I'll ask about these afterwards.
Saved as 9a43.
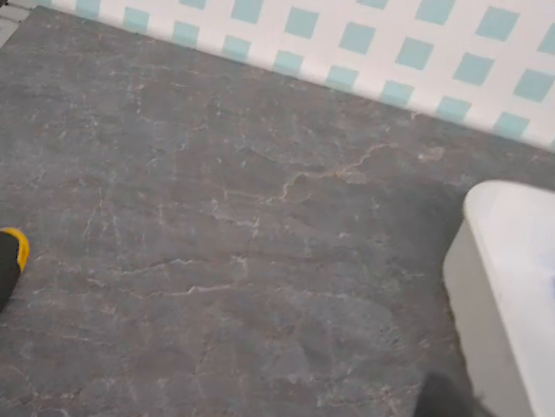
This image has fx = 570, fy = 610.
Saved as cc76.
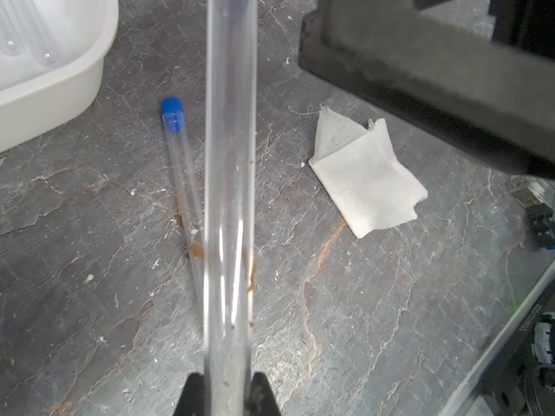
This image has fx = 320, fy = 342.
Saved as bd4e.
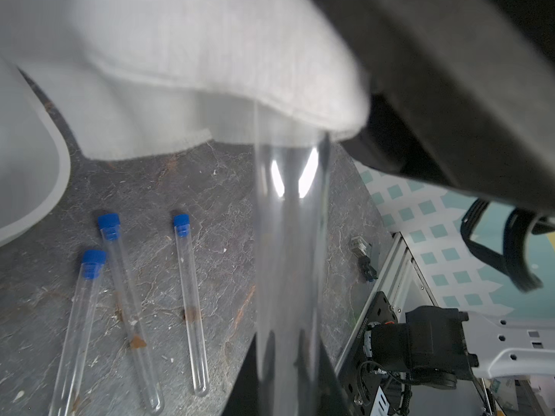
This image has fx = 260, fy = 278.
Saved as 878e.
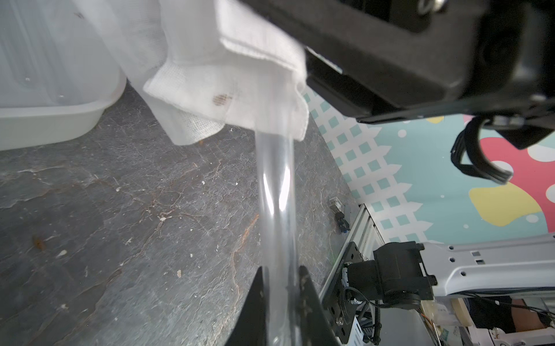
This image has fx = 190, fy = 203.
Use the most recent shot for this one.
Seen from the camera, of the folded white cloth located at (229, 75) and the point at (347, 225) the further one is the point at (347, 225).
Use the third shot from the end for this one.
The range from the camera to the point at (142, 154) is 20.8 centimetres.
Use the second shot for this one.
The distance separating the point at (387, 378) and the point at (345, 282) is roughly 7.5 centimetres.
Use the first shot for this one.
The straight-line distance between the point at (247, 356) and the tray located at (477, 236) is 16.4 centimetres.
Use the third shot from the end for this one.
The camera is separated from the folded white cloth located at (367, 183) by 26.7 centimetres.
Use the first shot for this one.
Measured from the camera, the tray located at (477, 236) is 42.1 centimetres away.
